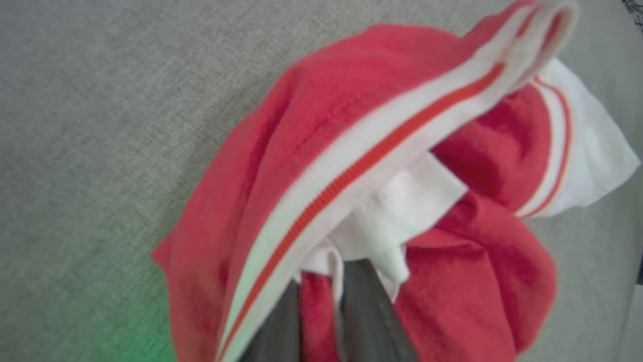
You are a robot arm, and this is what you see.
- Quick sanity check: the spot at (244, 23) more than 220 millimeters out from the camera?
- No
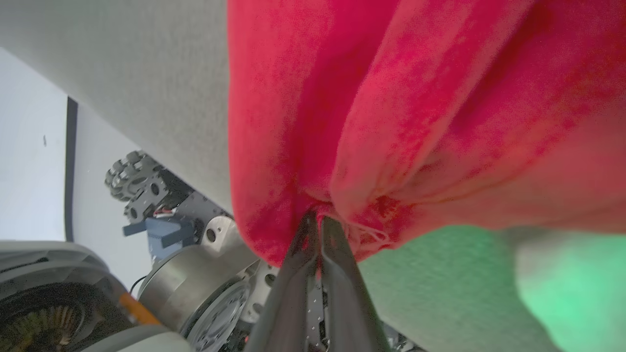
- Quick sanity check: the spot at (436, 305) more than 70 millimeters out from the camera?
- Yes
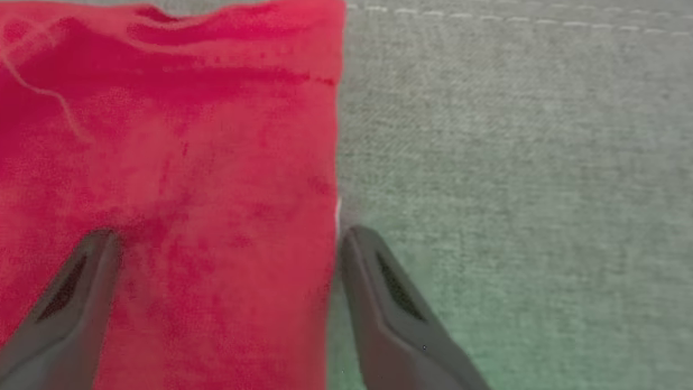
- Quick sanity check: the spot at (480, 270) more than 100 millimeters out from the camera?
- Yes
